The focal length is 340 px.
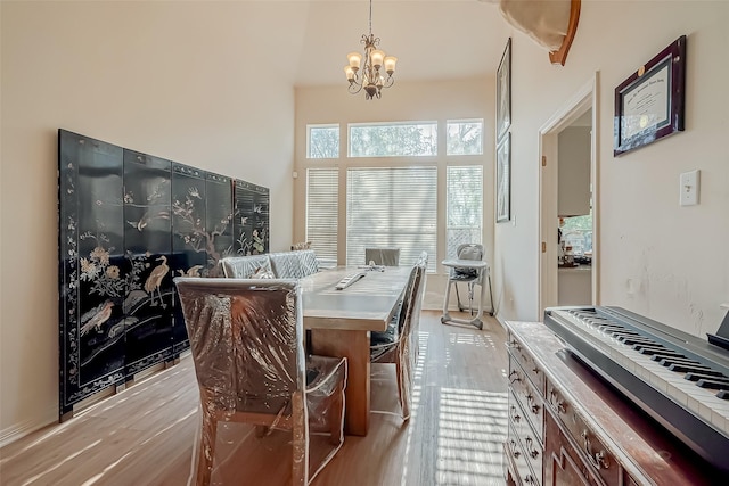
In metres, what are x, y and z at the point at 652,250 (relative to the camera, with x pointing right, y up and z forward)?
(1.18, -0.03, 1.39)

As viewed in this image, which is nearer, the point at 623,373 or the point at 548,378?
the point at 623,373

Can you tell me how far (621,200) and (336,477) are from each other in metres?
1.94

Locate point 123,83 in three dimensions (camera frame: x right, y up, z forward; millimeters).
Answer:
(-1875, 1241, 2641)

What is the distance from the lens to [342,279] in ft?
10.3

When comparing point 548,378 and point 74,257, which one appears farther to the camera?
point 74,257

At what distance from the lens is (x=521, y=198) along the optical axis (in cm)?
360

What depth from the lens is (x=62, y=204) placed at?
2.15 m

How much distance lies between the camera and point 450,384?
2742mm

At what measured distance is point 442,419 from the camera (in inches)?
87.6

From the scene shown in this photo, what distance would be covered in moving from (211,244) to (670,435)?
375 cm

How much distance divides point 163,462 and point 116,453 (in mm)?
312

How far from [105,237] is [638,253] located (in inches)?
126

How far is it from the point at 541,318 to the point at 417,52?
14.1 feet

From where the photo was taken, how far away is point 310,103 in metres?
5.95

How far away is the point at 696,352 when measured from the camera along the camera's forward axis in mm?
812

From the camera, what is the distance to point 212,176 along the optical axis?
3.68m

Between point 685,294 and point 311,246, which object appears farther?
point 311,246

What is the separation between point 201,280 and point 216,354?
353 mm

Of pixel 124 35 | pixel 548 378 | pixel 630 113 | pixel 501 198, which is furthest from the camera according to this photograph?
pixel 501 198

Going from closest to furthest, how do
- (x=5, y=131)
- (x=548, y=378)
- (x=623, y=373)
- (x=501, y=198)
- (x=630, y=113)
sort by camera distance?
(x=623, y=373), (x=548, y=378), (x=630, y=113), (x=5, y=131), (x=501, y=198)

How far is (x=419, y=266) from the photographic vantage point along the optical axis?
7.50 ft

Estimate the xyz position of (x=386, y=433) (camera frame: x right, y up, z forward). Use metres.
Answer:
(0.14, -1.16, 2.06)
